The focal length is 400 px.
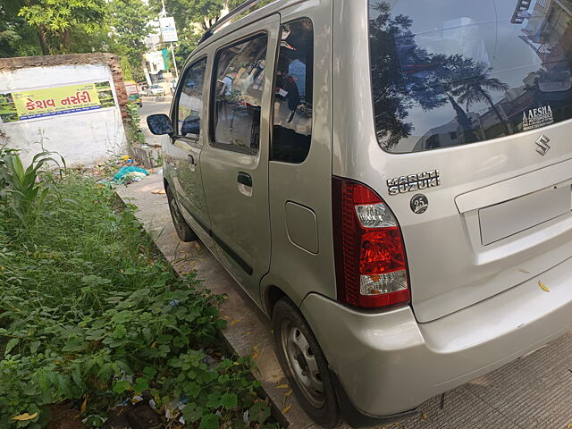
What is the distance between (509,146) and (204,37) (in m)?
2.29

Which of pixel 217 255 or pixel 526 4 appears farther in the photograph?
pixel 217 255

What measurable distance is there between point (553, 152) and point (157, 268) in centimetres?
280

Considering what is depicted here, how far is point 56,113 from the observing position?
26.3 ft

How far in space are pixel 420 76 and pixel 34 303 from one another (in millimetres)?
3014

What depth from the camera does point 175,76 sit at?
158 ft

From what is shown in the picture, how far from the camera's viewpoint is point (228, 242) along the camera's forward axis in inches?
99.9

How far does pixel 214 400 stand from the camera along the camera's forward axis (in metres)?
2.02

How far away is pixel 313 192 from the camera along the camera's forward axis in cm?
147

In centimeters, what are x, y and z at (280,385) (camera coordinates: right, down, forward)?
(-3, 93, 215)

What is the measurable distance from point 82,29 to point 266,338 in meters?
18.2

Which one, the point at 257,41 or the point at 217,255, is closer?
the point at 257,41

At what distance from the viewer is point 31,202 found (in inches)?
165

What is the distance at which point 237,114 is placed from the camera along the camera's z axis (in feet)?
7.23

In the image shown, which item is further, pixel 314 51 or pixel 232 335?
pixel 232 335

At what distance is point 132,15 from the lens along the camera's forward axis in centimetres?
5088

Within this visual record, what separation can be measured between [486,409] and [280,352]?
3.40ft

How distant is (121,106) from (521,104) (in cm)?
878

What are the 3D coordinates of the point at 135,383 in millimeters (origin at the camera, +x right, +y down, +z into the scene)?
(-858, 964, 2264)

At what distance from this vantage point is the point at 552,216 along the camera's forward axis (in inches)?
62.5

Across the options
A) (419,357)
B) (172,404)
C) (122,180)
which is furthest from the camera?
(122,180)

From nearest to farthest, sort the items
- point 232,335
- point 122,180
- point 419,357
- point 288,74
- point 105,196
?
point 419,357 → point 288,74 → point 232,335 → point 105,196 → point 122,180

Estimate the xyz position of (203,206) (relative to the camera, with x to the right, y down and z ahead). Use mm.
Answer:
(-605, -56, 2908)
